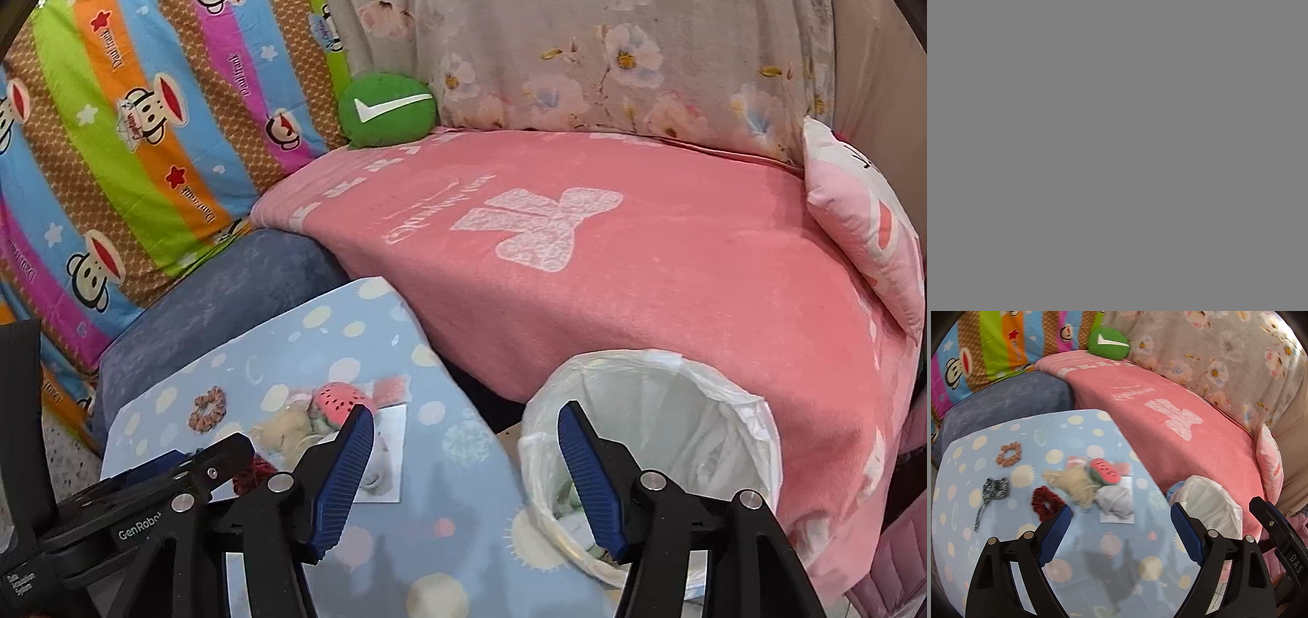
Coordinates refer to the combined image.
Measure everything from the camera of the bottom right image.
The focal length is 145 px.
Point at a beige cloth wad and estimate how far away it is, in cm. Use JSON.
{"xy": [1074, 483], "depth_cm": 25.9}
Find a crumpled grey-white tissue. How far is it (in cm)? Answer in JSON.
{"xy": [1115, 503], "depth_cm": 25.6}
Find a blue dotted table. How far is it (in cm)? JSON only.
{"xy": [1095, 557], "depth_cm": 22.2}
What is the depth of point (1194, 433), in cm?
48.9
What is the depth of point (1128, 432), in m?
0.524
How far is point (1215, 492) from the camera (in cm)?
39.1
